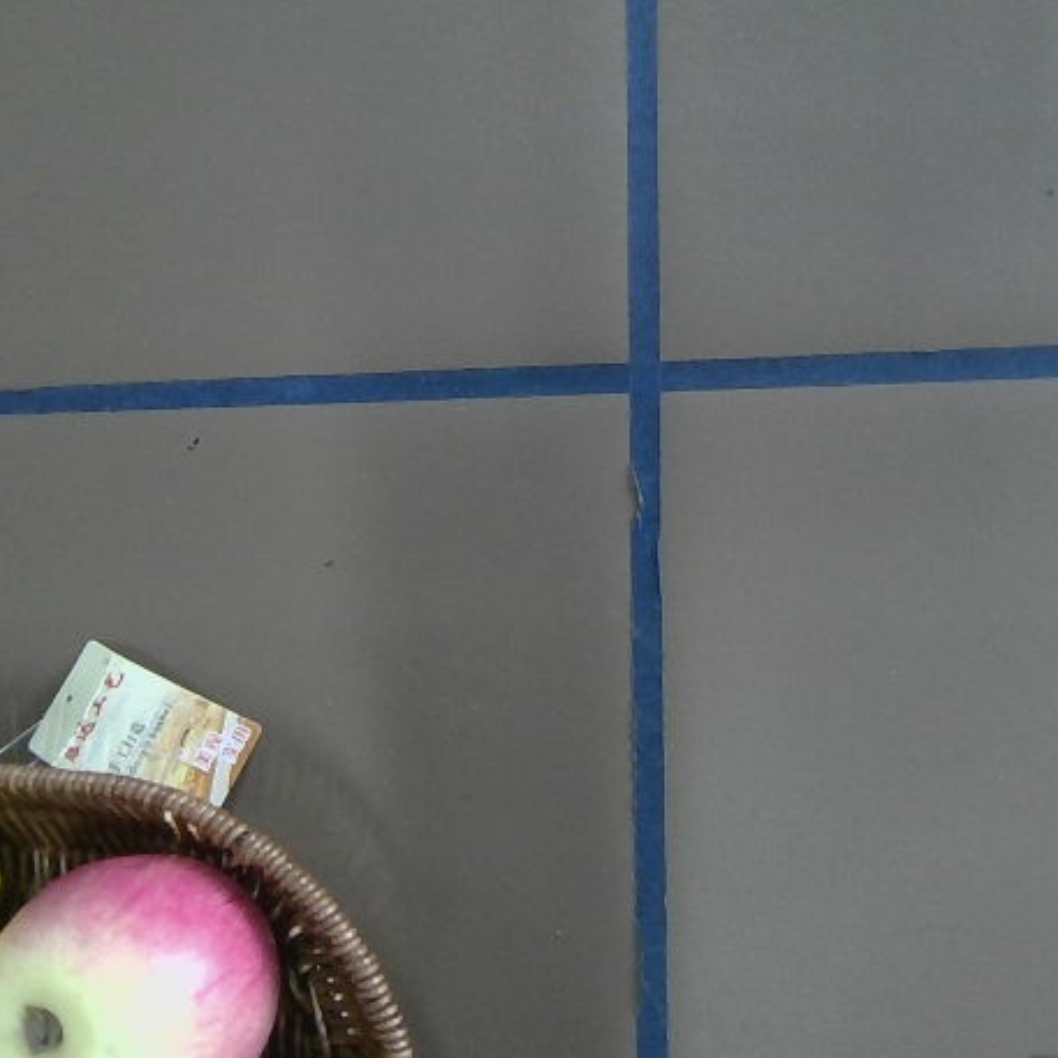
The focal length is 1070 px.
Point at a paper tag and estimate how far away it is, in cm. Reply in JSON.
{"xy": [121, 721], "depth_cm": 36.5}
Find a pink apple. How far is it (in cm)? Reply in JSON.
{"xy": [142, 954], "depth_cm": 29.7}
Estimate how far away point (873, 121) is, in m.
0.341
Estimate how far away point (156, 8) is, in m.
0.383
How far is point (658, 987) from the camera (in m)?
0.348
